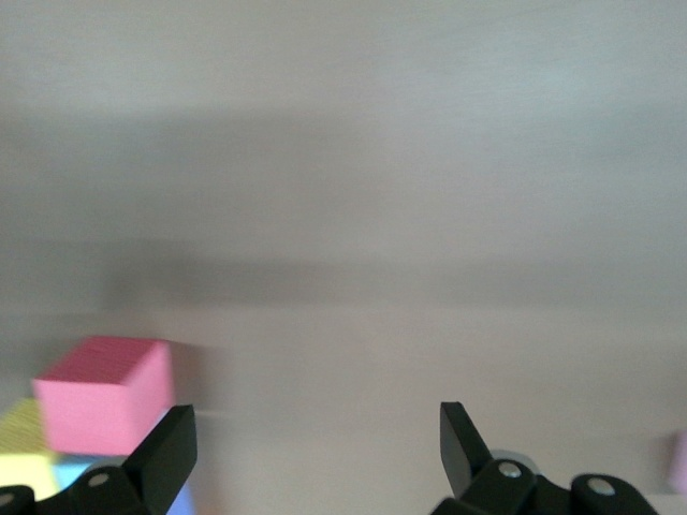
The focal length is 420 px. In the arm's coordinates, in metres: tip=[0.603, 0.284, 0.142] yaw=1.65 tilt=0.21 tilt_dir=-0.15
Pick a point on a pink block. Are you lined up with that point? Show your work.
Pink block: at (103, 396)
Going straight down, the gripper lands at: (338, 280)
Error right in the picture ≈ -0.148 m
Error up in the picture ≈ -0.056 m
Picture right, in the arm's axes = (cos(yaw), sin(yaw)) = (cos(1.65), sin(1.65)) = (-0.079, 0.997)
Picture up, in the arm's axes = (-sin(yaw), cos(yaw)) = (-0.997, -0.079)
Move = error right × picture right + error up × picture up = -0.148 × (-0.079, 0.997) + (-0.056) × (-0.997, -0.079) = (0.068, -0.143) m
Goal = tip + move = (0.603, 0.284) + (0.068, -0.143) = (0.671, 0.141) m
Length of the move = √(0.068² + (-0.143)²) = 0.158 m
Lined up (within 0.02 m)? 0.158 ≥ 0.02, so no
